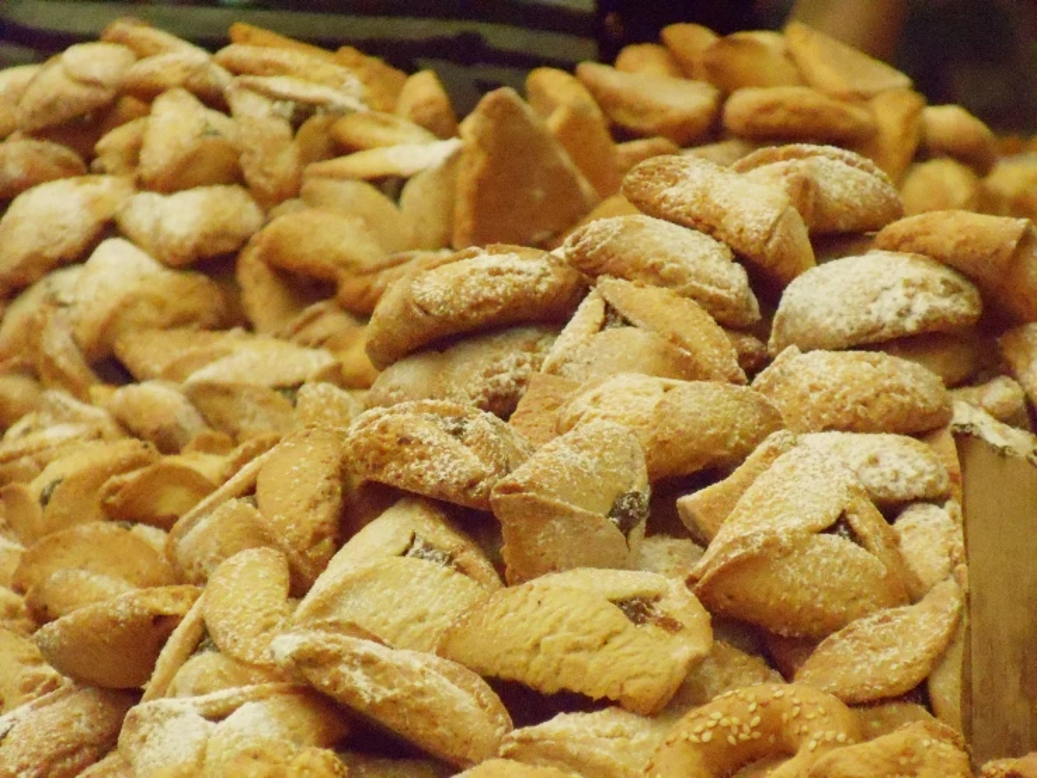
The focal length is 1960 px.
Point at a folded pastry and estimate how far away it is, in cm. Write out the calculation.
Pixel: (587, 636)
Edges: (446, 634), (710, 639)
Apparent size = √((710 - 446)² + (639 - 634)²) = 264 px
True size ≈ 8.0 cm
Depth = focal length · true size / apparent size = 1960 · 8.0 / 264 = 59.4 cm
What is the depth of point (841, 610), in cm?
61.3
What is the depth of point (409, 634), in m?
0.628
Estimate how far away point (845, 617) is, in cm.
61.3
